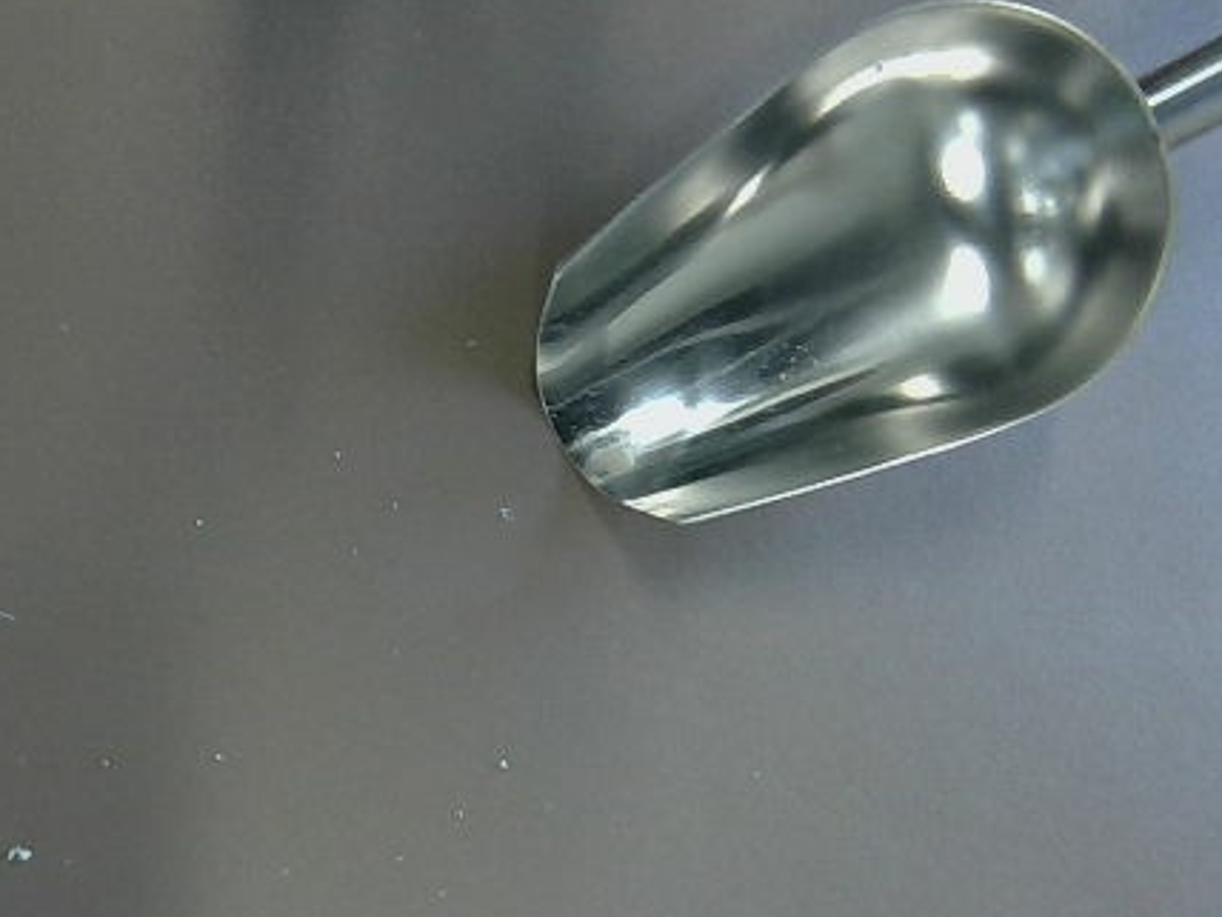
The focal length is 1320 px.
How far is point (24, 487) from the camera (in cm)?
31.4
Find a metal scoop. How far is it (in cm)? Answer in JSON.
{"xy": [917, 244], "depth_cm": 30.8}
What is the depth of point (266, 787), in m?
0.320
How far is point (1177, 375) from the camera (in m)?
0.343
